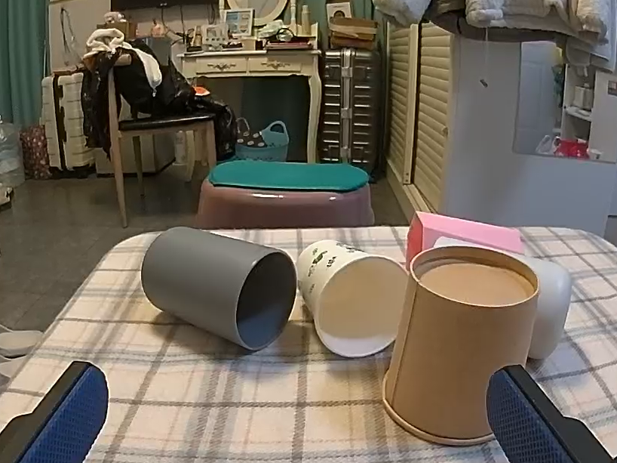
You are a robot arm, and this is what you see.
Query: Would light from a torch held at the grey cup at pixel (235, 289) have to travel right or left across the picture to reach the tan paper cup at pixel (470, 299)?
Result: right
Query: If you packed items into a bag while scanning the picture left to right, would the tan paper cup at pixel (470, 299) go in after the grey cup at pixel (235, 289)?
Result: yes
